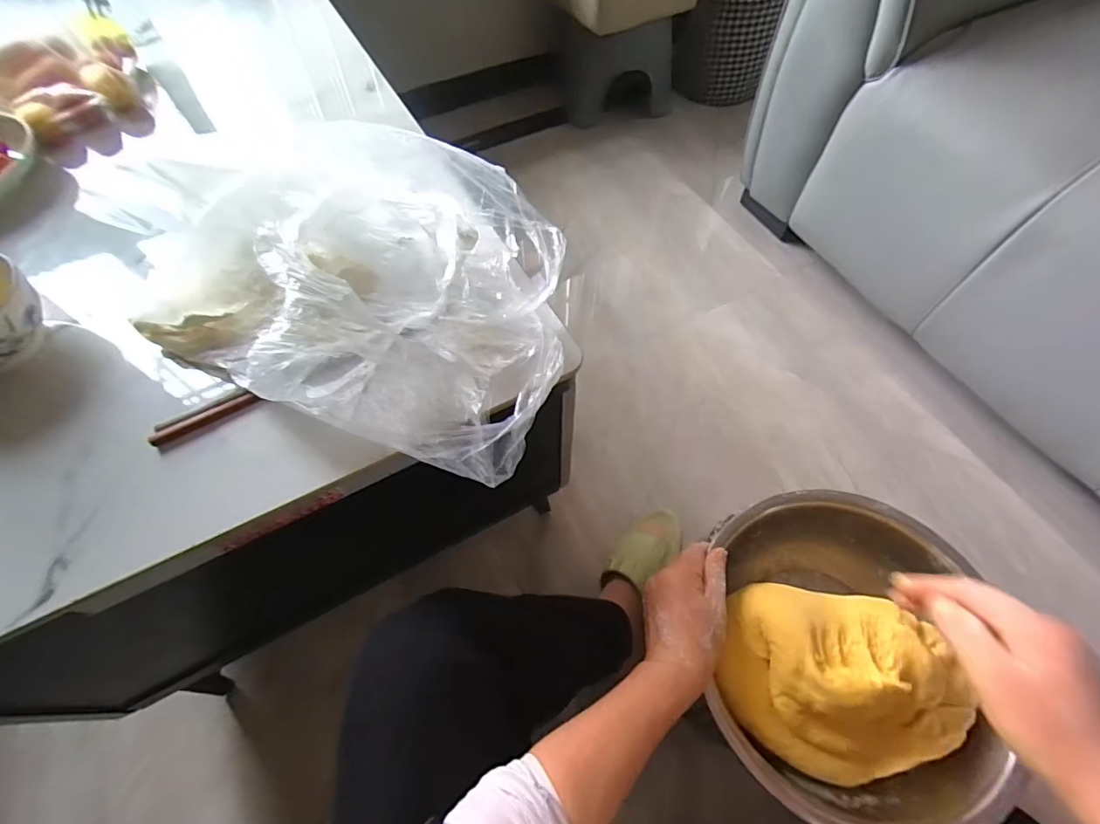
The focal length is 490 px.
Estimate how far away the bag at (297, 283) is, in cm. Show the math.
Edges: (90, 175), (564, 363)
Physical span ≈ 42.2 cm
Apparent span = sqrt((564 - 90)^2 + (363 - 175)^2) = 510 px
Distance = focal length * physical span / apparent span = 490 * 42.2 / 510 = 40.5 cm
